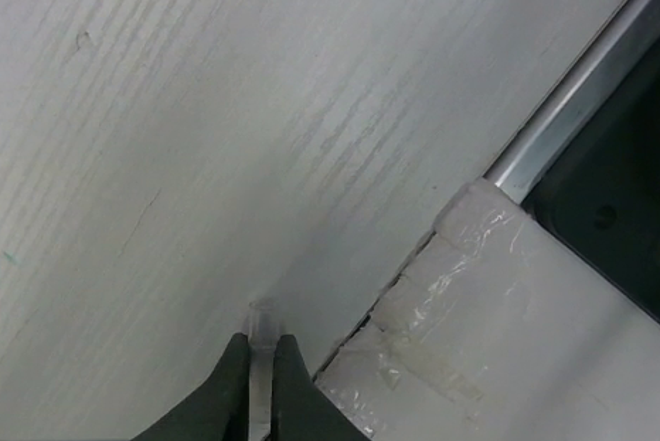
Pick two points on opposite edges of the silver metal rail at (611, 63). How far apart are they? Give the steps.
Real span ~ 1.1 cm
Edges: (591, 46), (626, 75)
Apparent span = sqrt((626 - 591)**2 + (75 - 46)**2) = 45 px
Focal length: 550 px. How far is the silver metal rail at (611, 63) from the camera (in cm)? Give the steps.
Distance from the camera = focal length * real span / apparent span = 550 * 1.1 / 45 = 13.4 cm
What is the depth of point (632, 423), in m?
0.17
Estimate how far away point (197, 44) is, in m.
0.13
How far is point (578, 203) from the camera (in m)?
0.14
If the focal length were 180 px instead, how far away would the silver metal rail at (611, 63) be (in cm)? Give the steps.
Distance from the camera = focal length * real span / apparent span = 180 * 1.1 / 45 = 4.4 cm
